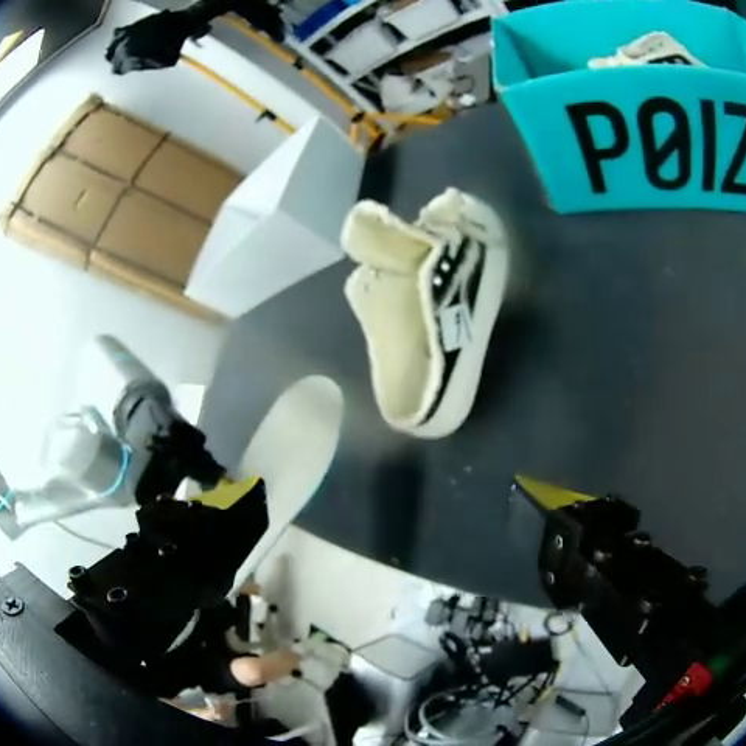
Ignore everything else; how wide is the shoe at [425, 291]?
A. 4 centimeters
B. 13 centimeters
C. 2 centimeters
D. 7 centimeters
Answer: B.
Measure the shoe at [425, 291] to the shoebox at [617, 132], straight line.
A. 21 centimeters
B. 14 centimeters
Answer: A.
